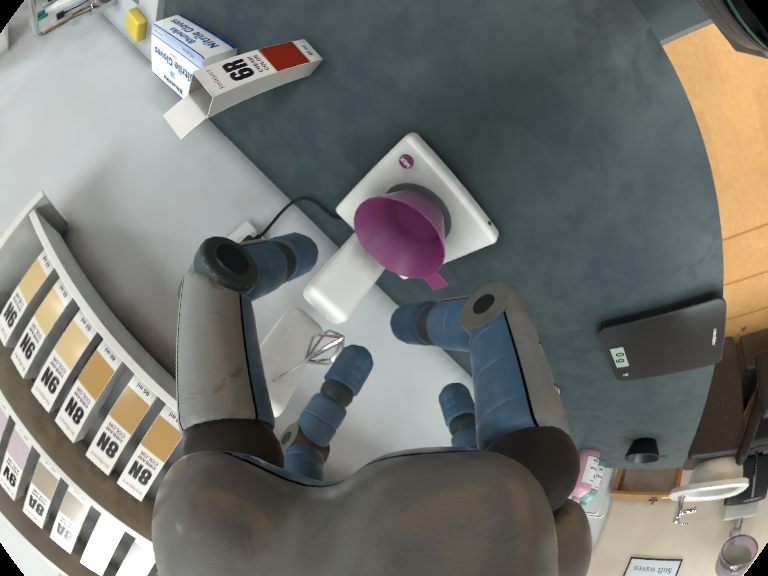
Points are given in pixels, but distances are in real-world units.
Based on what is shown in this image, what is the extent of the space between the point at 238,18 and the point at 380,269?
18.33 inches

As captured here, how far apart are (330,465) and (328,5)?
69.8cm

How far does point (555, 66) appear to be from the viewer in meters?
0.158

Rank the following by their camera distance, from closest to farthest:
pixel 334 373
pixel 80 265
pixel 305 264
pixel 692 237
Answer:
pixel 305 264
pixel 334 373
pixel 692 237
pixel 80 265

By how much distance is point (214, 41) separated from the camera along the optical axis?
25.5 centimetres

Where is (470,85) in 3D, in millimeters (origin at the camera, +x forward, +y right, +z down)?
(217, 87, -203)

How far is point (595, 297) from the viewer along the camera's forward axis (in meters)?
0.312

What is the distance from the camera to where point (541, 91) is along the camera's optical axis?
18.5cm

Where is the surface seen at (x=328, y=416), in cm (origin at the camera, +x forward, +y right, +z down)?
(12.8, -2.8, 6.5)

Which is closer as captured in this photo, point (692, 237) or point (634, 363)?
point (692, 237)

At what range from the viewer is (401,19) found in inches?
7.37

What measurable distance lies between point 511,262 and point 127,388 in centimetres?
54.3

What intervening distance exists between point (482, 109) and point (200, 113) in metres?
0.286

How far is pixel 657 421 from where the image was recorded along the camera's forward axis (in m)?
0.388

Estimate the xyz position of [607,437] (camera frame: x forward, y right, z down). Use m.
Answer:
(0.556, 0.672, 0.449)

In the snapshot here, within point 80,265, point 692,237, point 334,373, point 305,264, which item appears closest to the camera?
point 305,264

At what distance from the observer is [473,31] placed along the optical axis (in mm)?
170

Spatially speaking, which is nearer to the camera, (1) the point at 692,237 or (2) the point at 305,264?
(2) the point at 305,264

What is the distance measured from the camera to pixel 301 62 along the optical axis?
238mm

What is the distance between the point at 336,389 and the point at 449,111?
28.4 cm

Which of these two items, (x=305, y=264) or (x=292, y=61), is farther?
(x=292, y=61)

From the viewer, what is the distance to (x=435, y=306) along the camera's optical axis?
0.114 m

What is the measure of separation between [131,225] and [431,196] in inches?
19.47
